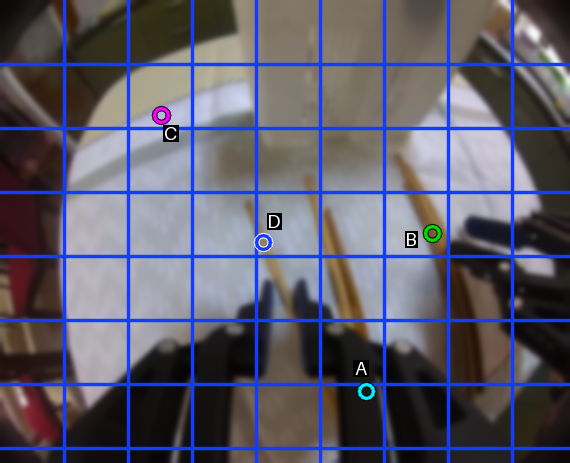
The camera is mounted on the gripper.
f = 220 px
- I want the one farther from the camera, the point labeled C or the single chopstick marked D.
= point labeled C
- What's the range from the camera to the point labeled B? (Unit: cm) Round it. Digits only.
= 14
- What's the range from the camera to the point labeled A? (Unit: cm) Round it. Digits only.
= 5
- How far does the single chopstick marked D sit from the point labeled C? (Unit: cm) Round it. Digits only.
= 17
